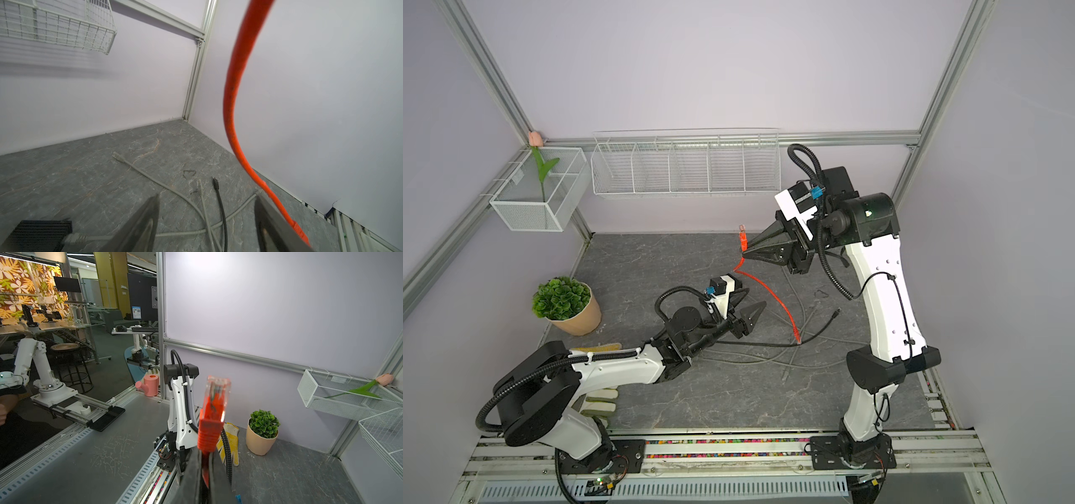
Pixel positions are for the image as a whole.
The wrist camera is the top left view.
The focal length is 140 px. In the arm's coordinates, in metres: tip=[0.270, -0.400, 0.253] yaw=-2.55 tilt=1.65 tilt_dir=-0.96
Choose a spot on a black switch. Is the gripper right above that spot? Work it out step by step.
Black switch: at (37, 231)
Going straight down, the gripper lands at: (202, 205)
Error right in the image ~ -0.213 m
Error up in the image ~ 0.083 m (measured in the arm's xy plane; from this camera angle, the point appears below the landing spot)
Image right, in the arm's axes = (cos(yaw), sin(yaw)) = (cos(-2.55), sin(-2.55)) = (-0.830, -0.558)
Image up, in the arm's axes = (-sin(yaw), cos(yaw)) = (0.558, -0.830)
Move = error right * image right + error up * image up = -0.213 * (-0.830, -0.558) + 0.083 * (0.558, -0.830) = (0.223, 0.050) m
Target = tip + move = (0.270, -0.400) + (0.223, 0.050) = (0.493, -0.350) m
Length of the move = sqrt(0.223**2 + 0.050**2) = 0.229 m
Lined up (within 0.02 m)? 0.229 >= 0.02, so no
